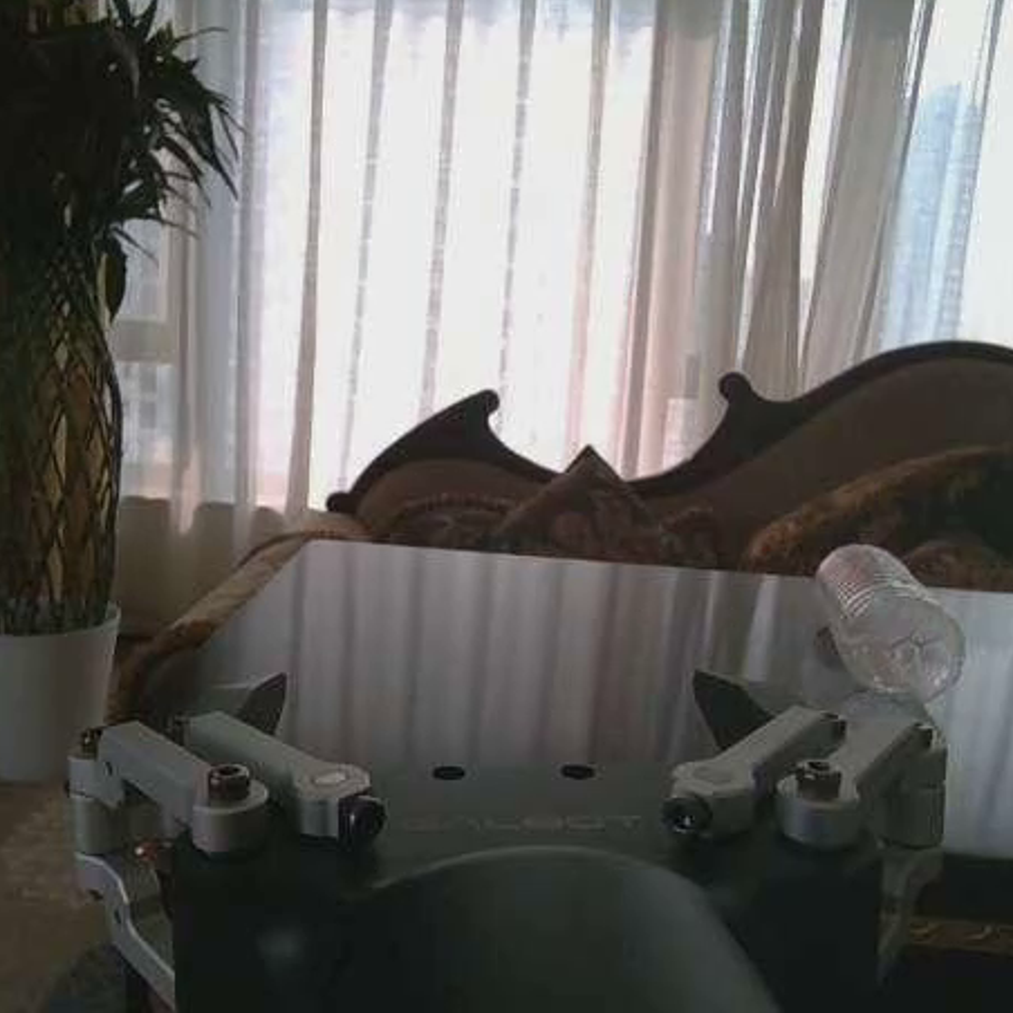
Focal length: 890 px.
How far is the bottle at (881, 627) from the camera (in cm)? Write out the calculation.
Actual span ~ 6.3 cm
Opposite edges: (844, 663), (924, 588)
Span in pixels = sqrt((924 - 844)**2 + (663 - 588)**2) = 110 px
Depth = focal length * actual span / span in pixels = 890 * 6.3 / 110 = 51.0 cm
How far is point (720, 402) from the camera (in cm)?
203.5
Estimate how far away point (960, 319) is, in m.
2.575
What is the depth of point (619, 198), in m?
2.547
